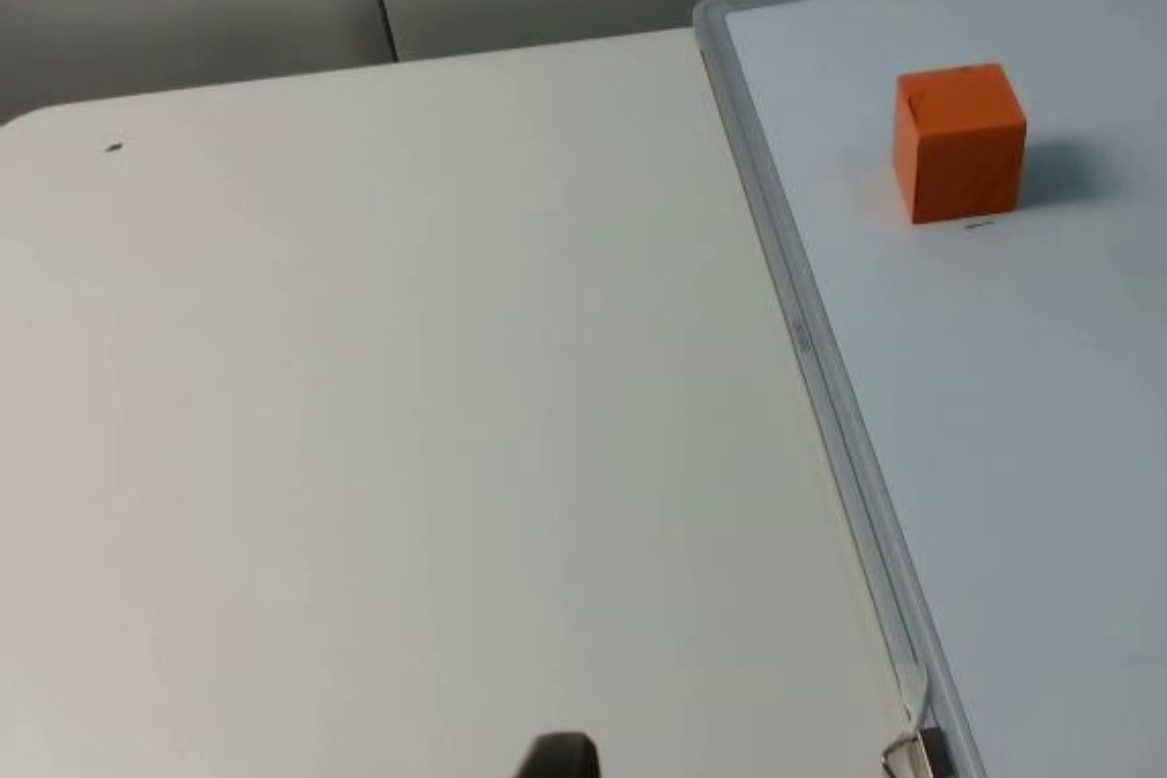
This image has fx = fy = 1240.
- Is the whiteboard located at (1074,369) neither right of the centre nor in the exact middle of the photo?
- no
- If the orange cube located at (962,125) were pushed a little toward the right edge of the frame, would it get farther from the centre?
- yes
